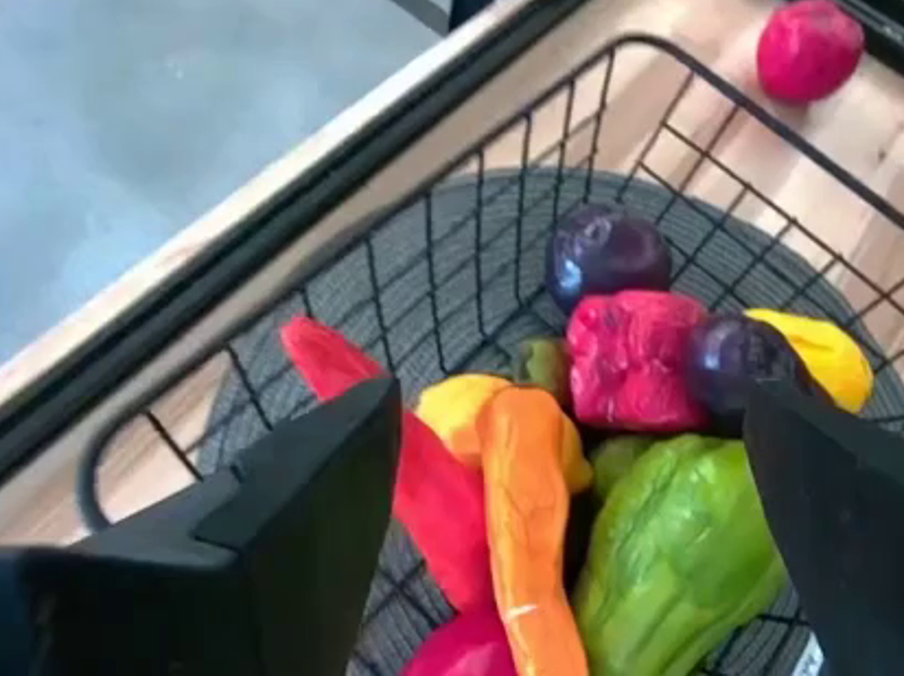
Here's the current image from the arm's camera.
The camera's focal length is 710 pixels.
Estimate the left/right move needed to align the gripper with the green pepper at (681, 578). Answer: That's 1.7 inches to the right.
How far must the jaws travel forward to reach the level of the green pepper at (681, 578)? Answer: 3.8 inches from the fingertips.
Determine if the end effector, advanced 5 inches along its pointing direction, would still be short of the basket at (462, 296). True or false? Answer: true
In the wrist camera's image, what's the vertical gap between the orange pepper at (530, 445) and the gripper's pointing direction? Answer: 3.4 inches down.
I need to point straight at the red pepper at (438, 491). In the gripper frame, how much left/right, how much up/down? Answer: The sideways and vertical offset from the gripper's axis to the red pepper at (438, 491) is 1.6 inches to the left and 4.1 inches down.
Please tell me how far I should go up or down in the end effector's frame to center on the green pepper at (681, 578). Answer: About 4.7 inches down.
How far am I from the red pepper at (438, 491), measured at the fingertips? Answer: The fingertips are 6.5 inches from the red pepper at (438, 491).
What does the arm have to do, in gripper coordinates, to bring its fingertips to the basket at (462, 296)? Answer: The TCP reaches the basket at (462, 296) after a tool-frame translation of 1.7 inches to the left, 3.0 inches down and 10.0 inches forward.
